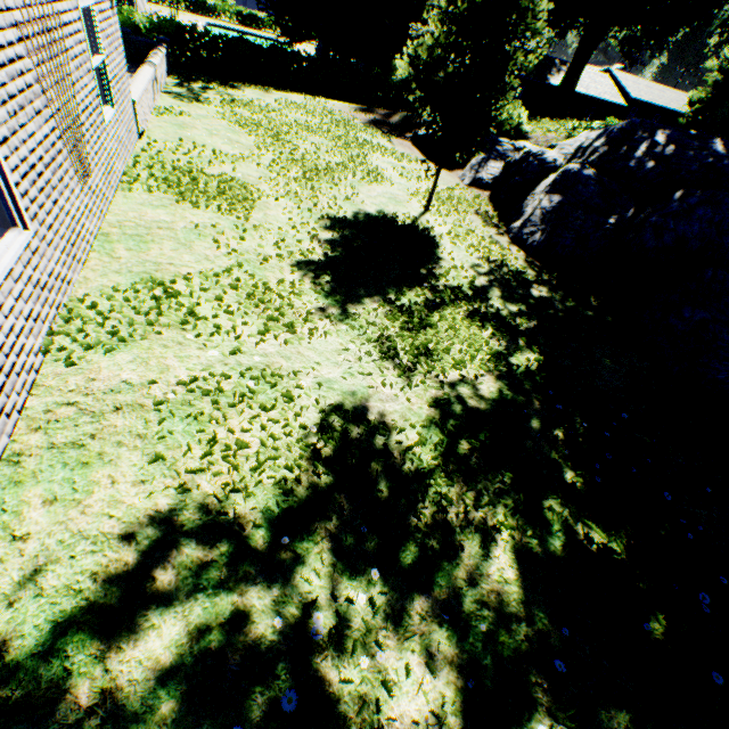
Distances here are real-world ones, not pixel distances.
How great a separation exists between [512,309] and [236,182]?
670 cm

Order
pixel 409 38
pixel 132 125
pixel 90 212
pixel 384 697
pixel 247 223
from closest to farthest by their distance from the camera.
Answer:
pixel 384 697 < pixel 90 212 < pixel 247 223 < pixel 132 125 < pixel 409 38

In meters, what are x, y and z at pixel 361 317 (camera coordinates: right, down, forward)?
(-0.04, -0.74, 5.71)

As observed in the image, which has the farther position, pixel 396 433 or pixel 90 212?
pixel 90 212

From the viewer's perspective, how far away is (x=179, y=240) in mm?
5883

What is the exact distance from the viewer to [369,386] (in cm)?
461

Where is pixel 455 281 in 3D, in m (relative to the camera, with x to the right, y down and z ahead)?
(1.81, -1.65, 7.27)

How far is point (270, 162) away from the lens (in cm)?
988

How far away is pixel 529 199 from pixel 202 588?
445 inches

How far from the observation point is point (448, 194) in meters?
11.3

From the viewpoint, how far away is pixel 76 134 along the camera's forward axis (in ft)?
16.1

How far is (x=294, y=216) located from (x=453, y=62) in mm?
4487

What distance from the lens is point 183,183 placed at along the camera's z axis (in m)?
7.51

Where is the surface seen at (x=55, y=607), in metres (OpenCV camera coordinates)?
(-1.92, 1.51, 2.26)

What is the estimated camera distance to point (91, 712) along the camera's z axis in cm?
193

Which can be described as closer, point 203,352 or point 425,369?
point 203,352

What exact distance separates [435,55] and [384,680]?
978cm

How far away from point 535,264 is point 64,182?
8.96m

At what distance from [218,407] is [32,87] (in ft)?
12.9

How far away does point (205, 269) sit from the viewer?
5109 mm

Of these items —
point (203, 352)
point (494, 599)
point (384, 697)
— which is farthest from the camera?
point (203, 352)

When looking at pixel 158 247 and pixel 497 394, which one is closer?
pixel 497 394

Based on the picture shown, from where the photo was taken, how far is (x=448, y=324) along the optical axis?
19.8ft
